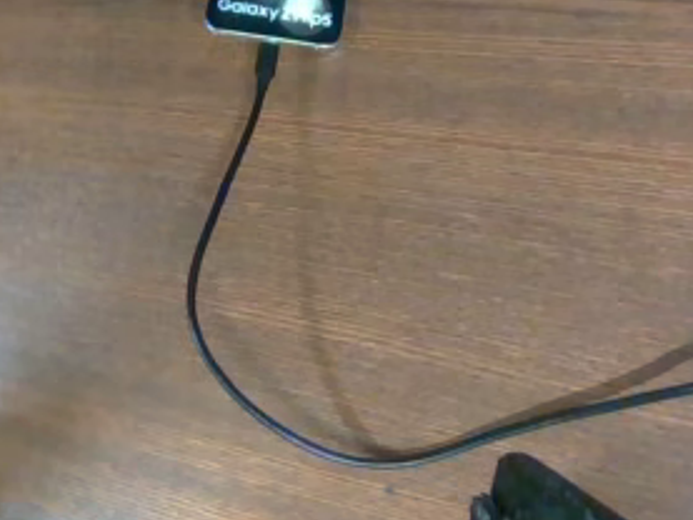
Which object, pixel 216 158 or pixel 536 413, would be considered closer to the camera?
pixel 536 413

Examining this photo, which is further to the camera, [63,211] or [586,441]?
[63,211]

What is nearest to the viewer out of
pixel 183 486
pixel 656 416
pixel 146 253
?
pixel 656 416

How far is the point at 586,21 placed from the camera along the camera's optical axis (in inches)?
15.46

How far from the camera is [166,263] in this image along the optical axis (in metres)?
0.426

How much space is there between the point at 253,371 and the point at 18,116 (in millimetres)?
217

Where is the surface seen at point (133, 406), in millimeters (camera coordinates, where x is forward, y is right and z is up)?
(417, -111, -76)

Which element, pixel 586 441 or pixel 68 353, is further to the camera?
pixel 68 353

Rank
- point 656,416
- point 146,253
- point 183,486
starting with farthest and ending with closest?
point 146,253
point 183,486
point 656,416

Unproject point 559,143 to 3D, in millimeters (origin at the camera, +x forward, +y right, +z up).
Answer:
(387, 95, 54)

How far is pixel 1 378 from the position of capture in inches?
17.30

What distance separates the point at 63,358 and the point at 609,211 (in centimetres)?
28.3

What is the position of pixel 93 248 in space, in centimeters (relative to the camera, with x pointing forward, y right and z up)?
(43.8, -14.1, 0.6)

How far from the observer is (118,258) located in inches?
17.06

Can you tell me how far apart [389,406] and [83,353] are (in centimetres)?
16.6

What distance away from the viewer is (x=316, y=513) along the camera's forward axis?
15.25 inches

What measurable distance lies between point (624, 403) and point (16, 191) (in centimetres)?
33.6

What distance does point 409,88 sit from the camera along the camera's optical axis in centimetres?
40.8

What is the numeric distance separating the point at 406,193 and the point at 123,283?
158 mm

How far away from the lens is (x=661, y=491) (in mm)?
357

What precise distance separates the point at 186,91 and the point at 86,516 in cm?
23.2

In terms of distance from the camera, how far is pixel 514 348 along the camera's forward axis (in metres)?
0.379

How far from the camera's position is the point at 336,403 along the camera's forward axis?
1.289ft
